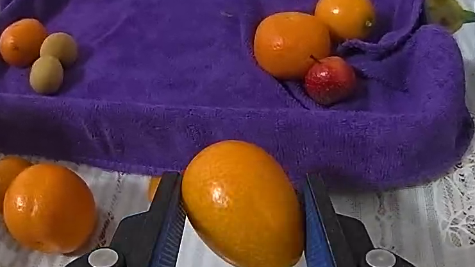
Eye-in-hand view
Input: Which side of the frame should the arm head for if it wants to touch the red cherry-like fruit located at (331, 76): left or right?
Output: right
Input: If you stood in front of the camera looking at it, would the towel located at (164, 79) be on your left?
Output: no
